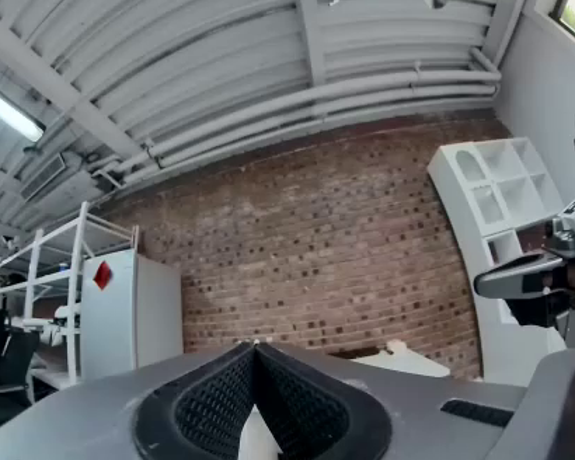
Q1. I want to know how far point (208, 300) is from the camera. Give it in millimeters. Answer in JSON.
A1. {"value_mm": 1513}

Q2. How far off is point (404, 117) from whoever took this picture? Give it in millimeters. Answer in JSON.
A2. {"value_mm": 1819}

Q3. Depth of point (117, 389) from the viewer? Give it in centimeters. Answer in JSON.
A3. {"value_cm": 5.0}

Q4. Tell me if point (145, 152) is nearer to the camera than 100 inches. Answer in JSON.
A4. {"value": true}

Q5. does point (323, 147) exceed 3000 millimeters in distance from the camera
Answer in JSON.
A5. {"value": false}

